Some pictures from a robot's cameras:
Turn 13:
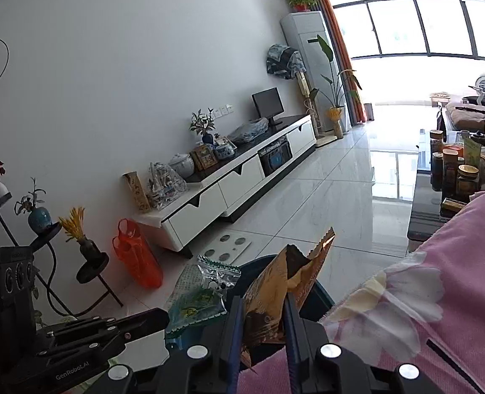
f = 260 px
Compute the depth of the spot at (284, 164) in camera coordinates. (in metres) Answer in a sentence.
The spot at (284, 164) sits 2.30 m from the camera.

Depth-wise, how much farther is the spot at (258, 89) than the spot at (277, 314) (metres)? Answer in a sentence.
The depth of the spot at (258, 89) exceeds that of the spot at (277, 314) by 2.47 m.

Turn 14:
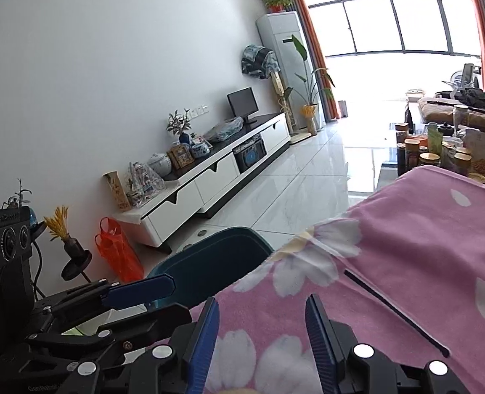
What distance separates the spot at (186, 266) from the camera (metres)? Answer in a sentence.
The camera is separated from the spot at (186, 266) by 0.41 m.

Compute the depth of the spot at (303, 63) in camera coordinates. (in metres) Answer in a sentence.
The spot at (303, 63) appears at a camera distance of 2.88 m.

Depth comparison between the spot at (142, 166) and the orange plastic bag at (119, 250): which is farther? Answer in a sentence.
Out of the spot at (142, 166) and the orange plastic bag at (119, 250), the one further from the camera is the spot at (142, 166).

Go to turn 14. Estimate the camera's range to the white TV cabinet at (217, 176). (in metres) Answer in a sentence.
Measured from the camera, the white TV cabinet at (217, 176) is 2.01 m away.

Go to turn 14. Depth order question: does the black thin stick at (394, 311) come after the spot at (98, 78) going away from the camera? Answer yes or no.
No

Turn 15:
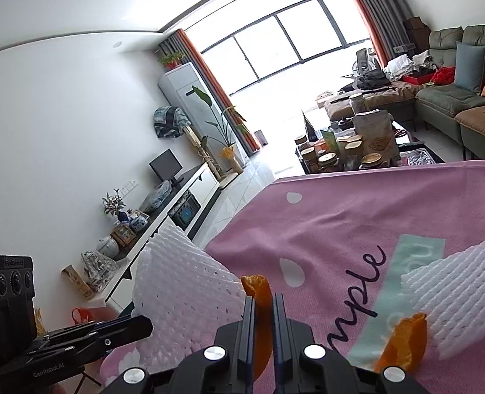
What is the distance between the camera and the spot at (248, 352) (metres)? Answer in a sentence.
In this image, the depth of the spot at (248, 352) is roughly 0.07 m.

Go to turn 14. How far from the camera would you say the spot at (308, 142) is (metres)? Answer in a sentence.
Seen from the camera, the spot at (308, 142) lies at a depth of 2.89 m.

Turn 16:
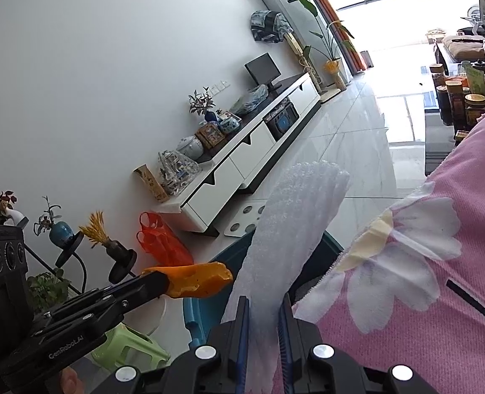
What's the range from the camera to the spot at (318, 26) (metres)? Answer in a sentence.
The distance between the camera and the spot at (318, 26) comes out to 2.48 m.

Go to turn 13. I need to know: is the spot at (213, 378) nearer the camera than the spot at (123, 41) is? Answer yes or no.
Yes

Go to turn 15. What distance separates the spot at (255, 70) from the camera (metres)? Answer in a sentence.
The range from the camera to the spot at (255, 70) is 4.53 m.

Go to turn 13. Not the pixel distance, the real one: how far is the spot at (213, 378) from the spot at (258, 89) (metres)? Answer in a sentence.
A string stretched from the spot at (213, 378) to the spot at (258, 89) would measure 2.79 m.

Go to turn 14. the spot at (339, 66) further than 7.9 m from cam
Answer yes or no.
No

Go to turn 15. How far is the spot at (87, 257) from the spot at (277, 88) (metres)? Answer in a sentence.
The estimated distance from the spot at (277, 88) to the spot at (87, 257) is 4.19 m.

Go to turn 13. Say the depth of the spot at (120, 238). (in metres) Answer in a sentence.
The spot at (120, 238) sits 1.40 m from the camera.

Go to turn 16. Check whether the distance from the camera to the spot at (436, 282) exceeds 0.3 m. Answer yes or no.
No

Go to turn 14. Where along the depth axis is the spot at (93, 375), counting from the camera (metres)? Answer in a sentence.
The distance between the lens and the spot at (93, 375) is 0.06 m.

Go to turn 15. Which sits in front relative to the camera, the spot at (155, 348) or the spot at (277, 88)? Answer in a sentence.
For the spot at (155, 348) versus the spot at (277, 88), closer to the camera is the spot at (155, 348).

